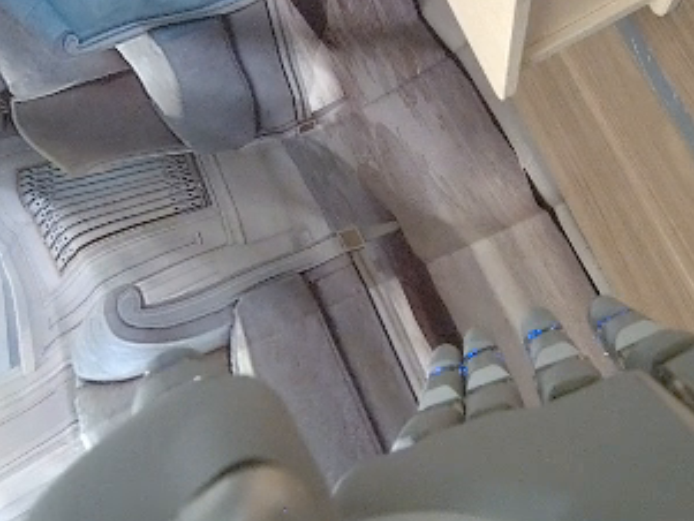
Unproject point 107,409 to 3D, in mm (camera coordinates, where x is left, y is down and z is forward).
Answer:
(232, 136, 523)

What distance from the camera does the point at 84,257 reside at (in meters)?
0.569

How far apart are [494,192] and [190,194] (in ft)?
1.139

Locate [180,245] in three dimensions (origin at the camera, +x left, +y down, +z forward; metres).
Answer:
(0.171, -0.013, 0.562)

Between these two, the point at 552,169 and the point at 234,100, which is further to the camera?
the point at 234,100

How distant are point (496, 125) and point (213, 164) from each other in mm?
344

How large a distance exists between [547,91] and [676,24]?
8.42 inches

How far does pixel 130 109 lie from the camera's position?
2.318 feet

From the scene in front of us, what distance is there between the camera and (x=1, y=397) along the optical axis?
22.78 inches

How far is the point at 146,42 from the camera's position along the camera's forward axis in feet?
2.276

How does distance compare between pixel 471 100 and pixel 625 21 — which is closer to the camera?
pixel 625 21

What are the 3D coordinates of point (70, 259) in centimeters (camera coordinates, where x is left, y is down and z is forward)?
(28.9, 0.1, 57.9)

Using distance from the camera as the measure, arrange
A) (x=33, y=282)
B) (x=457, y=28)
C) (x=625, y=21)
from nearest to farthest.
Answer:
(x=625, y=21)
(x=33, y=282)
(x=457, y=28)

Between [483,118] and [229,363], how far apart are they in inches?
15.55

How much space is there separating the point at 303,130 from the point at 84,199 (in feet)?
0.851

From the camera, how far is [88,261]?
1.857ft

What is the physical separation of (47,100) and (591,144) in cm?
67.4

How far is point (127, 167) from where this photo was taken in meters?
0.633

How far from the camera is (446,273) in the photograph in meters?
0.536

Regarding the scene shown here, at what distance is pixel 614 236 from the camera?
0.471 meters

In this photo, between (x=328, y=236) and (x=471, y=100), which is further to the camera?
(x=471, y=100)

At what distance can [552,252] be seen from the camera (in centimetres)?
55.2

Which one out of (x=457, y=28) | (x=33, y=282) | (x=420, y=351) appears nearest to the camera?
(x=420, y=351)
